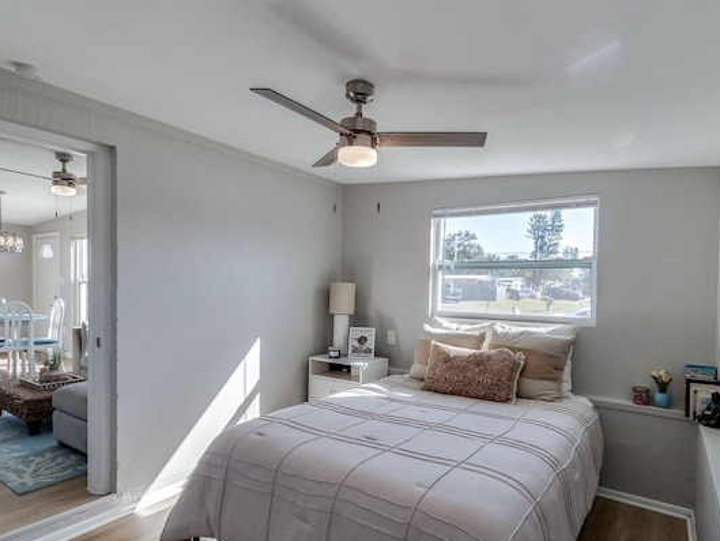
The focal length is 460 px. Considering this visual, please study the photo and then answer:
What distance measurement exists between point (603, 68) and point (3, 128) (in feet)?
9.03

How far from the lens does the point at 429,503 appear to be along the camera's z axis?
1549 millimetres

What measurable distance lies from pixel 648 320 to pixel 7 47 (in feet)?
12.6

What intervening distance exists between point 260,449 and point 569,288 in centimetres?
254

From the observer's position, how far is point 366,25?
160 centimetres

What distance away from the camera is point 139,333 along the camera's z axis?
2789mm

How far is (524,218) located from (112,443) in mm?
3241

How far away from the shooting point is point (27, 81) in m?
2.28

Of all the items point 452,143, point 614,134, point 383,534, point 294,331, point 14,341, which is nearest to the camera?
point 383,534

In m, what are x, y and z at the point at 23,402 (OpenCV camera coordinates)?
(-2.76, 1.09, 3.89)

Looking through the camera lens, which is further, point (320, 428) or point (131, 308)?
point (131, 308)

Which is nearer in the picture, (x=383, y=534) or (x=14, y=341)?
(x=383, y=534)

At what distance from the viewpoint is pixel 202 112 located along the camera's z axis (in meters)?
2.59

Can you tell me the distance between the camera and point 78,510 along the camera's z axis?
8.62ft

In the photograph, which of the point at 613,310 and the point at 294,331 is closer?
the point at 613,310

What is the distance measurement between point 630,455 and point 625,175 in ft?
6.36

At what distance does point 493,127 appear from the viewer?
2.54m

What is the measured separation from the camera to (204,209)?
318 centimetres

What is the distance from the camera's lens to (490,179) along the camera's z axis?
147 inches

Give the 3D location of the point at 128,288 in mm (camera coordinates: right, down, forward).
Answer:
(-1346, 104, 2728)

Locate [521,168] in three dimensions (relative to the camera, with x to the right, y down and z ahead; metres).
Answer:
(1.22, -0.76, 3.37)

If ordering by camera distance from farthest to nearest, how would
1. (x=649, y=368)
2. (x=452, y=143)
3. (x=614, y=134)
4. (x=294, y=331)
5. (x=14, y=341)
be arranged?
(x=14, y=341)
(x=294, y=331)
(x=649, y=368)
(x=614, y=134)
(x=452, y=143)

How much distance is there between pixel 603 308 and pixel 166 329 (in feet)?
9.85
